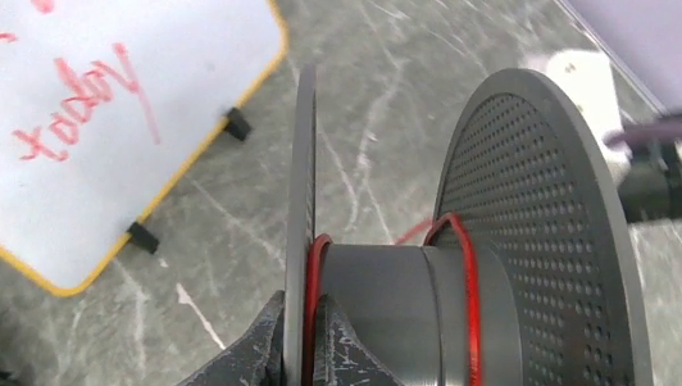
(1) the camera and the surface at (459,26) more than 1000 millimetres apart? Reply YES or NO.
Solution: NO
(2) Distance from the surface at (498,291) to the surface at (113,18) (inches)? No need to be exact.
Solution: Approx. 16 inches
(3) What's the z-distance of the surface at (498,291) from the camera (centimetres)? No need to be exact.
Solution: Approx. 16 centimetres
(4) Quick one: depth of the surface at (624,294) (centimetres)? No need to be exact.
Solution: Approx. 11 centimetres
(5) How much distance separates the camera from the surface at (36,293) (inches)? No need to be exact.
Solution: Approx. 19 inches
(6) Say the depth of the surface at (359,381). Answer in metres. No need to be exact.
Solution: Approx. 0.08 metres
